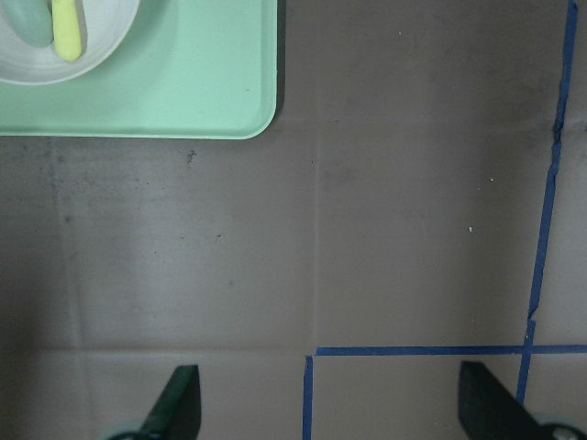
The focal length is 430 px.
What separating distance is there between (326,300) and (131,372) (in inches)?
8.95

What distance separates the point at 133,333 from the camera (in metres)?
0.452

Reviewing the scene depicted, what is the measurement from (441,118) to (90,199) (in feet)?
1.145

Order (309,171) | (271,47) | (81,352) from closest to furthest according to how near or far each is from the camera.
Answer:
(271,47) → (309,171) → (81,352)

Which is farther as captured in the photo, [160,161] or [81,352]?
[81,352]

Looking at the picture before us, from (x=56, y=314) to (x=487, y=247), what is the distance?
455 mm

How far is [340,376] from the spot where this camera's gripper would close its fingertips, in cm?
33.4

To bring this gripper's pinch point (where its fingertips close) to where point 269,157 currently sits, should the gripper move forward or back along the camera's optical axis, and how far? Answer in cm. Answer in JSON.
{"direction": "forward", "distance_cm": 25.1}

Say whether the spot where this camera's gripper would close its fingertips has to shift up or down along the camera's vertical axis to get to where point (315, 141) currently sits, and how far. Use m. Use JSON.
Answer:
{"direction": "up", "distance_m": 0.135}

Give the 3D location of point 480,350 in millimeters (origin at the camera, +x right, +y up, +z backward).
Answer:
(204, -142, -468)

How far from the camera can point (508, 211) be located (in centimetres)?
43.1

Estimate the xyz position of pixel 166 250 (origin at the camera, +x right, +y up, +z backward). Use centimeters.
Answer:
(-13.0, -2.9, -43.1)

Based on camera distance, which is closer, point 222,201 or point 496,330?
point 222,201

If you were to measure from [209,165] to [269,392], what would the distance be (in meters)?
0.259

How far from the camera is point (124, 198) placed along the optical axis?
417mm

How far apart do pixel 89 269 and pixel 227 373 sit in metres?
0.182

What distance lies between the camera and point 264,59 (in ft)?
1.273

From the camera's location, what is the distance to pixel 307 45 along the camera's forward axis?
0.387 meters

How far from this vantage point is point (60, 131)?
1.311 feet

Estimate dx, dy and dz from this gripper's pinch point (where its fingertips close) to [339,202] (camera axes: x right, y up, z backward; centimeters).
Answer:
(3.3, 7.7, -26.4)

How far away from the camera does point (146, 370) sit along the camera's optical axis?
463mm

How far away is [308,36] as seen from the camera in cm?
38.6

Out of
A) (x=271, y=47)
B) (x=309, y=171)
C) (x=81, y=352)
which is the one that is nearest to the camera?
(x=271, y=47)

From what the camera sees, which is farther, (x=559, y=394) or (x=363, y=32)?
(x=559, y=394)

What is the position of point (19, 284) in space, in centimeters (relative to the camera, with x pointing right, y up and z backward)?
(-28.3, -6.5, -43.7)

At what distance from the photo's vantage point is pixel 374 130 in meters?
0.408

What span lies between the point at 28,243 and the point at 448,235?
42.4 cm
